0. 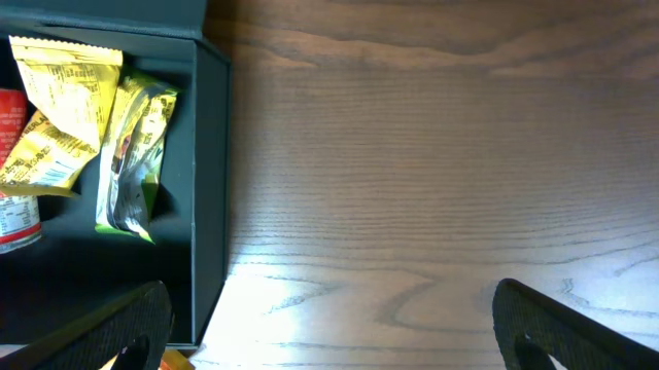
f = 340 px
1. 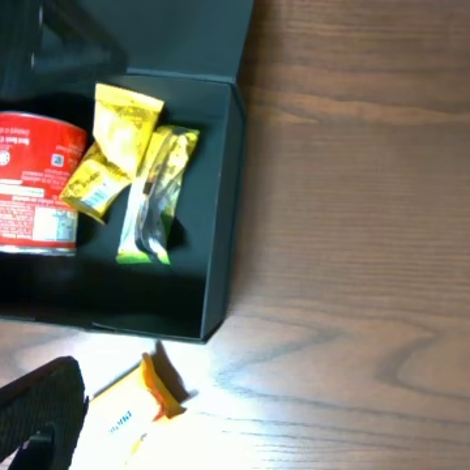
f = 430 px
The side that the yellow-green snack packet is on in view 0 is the left.
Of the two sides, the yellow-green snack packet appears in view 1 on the left.
